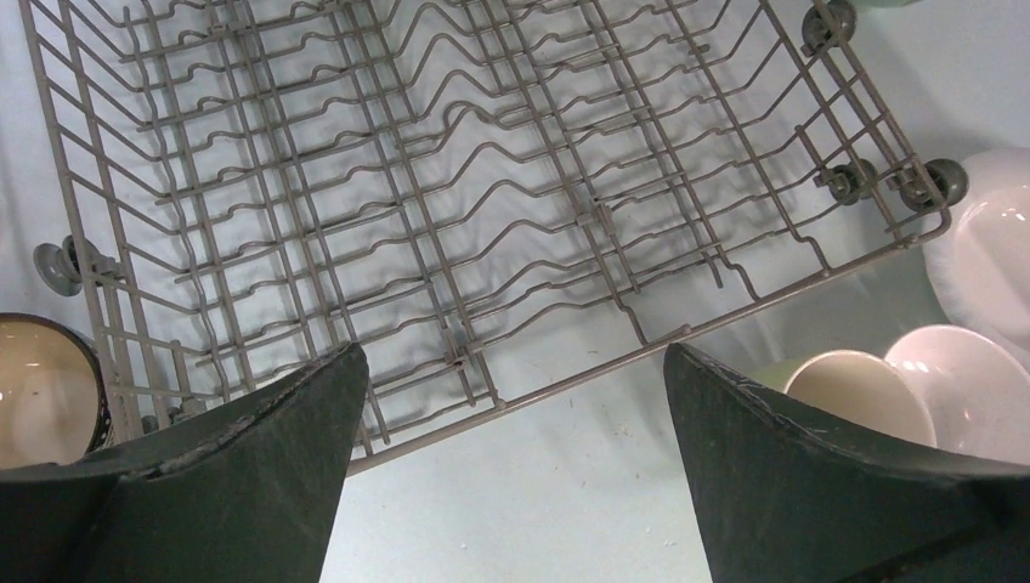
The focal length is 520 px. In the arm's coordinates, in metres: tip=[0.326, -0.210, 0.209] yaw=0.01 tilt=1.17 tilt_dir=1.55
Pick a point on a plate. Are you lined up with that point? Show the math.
Plate: at (978, 266)
Spot straight below the gripper: (493, 404)
Gap right in the picture ≈ 0.346 m
Gap up in the picture ≈ 0.094 m
Picture right, in the arm's axes = (cos(yaw), sin(yaw)) = (cos(0.01), sin(0.01)) = (1.000, 0.010)
Picture up, in the arm's axes = (-sin(yaw), cos(yaw)) = (-0.010, 1.000)
Move = gap right × picture right + gap up × picture up = 0.346 × (1.000, 0.010) + 0.094 × (-0.010, 1.000) = (0.345, 0.097) m
New position = tip + move = (0.326, -0.210) + (0.345, 0.097) = (0.671, -0.113) m
Distance to move = √(0.345² + 0.097²) = 0.358 m
Lined up (within 0.02 m)? 0.358 ≥ 0.02, so no
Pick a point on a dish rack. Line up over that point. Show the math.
Dish rack: at (477, 185)
Spot straight below the gripper: (493, 404)
Gap right in the picture ≈ -0.012 m
Gap up in the picture ≈ 0.154 m
Picture right, in the arm's axes = (cos(yaw), sin(yaw)) = (cos(0.01), sin(0.01)) = (1.000, 0.010)
Picture up, in the arm's axes = (-sin(yaw), cos(yaw)) = (-0.010, 1.000)
Move = gap right × picture right + gap up × picture up = -0.012 × (1.000, 0.010) + 0.154 × (-0.010, 1.000) = (-0.014, 0.154) m
New position = tip + move = (0.326, -0.210) + (-0.014, 0.154) = (0.312, -0.056) m
Distance to move = √((-0.014)² + 0.154²) = 0.155 m
Lined up before moving (within 0.02 m)? 0.155 ≥ 0.02, so no
